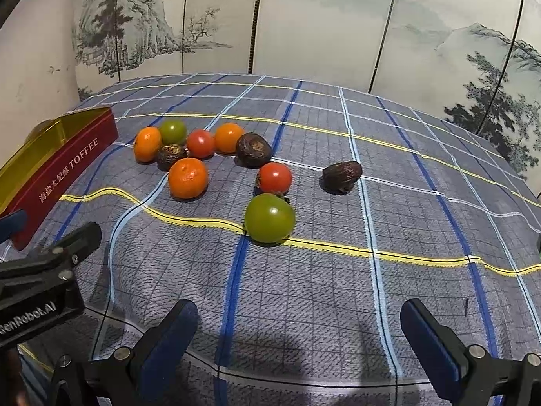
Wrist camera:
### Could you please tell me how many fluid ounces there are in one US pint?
There are 16 US fluid ounces in one US pint.

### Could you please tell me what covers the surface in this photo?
A grey checked cloth

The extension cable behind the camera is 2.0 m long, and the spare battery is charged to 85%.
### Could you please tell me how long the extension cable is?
2.0 m

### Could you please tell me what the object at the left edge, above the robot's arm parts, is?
It is a dark red box with a gold-coloured inside and the word "TOFFEE" on its side.

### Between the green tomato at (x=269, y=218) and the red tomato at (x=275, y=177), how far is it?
About 5.5 centimetres.

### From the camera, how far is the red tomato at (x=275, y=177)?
About 20.8 centimetres.

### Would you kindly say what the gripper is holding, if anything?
The gripper isn't holding anything.

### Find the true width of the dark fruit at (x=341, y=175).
About 4.0 centimetres.

